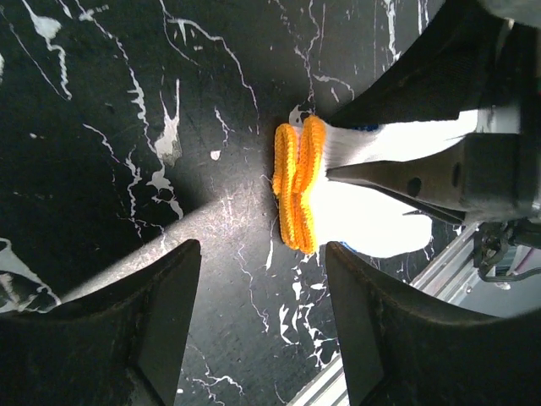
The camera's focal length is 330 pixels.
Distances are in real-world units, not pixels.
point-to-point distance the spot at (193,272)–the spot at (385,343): 84 millimetres
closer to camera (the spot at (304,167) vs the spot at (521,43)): the spot at (521,43)
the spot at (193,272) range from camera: 137 millimetres
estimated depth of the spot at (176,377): 111 millimetres
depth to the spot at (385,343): 75 millimetres
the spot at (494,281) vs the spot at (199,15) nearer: the spot at (199,15)
